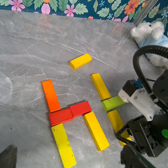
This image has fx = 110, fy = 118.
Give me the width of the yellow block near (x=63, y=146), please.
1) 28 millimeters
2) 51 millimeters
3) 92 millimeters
1
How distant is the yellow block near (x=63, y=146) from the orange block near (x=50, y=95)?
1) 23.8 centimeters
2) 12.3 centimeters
2
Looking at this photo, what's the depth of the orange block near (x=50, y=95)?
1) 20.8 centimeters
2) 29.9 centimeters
2
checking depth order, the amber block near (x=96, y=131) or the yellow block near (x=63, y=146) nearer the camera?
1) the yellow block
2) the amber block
1
